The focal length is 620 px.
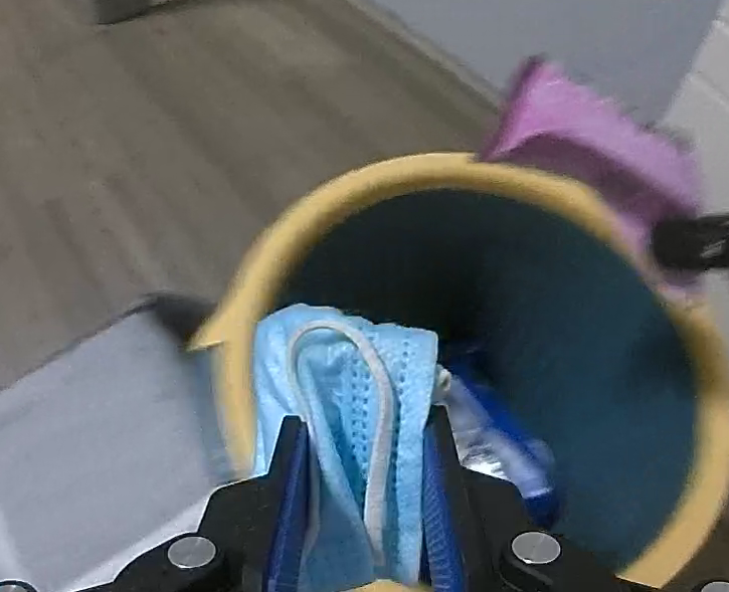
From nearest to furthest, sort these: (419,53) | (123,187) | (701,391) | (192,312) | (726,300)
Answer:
1. (701,391)
2. (192,312)
3. (726,300)
4. (123,187)
5. (419,53)

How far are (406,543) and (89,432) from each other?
0.201m

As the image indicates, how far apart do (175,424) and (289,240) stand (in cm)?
10.6

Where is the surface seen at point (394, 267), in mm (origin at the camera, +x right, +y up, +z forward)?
(19, 17, 384)

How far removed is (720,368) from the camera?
287mm

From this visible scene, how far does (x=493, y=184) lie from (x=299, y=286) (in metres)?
0.129

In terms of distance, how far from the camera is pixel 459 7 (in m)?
0.666

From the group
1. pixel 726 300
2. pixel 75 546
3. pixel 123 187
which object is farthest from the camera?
pixel 123 187

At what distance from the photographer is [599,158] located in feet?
0.669

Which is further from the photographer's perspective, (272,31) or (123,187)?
(272,31)

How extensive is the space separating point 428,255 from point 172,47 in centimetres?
62.6

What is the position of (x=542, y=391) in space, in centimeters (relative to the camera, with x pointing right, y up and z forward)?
(13.6, -7.3, 45.7)

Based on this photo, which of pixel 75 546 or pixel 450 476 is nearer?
pixel 450 476

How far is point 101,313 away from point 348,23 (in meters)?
0.535

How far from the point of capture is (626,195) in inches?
8.35

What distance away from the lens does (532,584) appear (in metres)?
0.073

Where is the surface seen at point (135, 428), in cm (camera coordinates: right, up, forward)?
(-10.9, -6.3, 27.6)

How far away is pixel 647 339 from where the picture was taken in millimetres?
342

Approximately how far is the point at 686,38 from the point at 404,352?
1.634ft

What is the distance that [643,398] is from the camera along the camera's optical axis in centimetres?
34.6

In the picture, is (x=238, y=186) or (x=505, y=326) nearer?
(x=505, y=326)

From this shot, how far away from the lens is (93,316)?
568mm

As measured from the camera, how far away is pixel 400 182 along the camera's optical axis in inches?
13.41
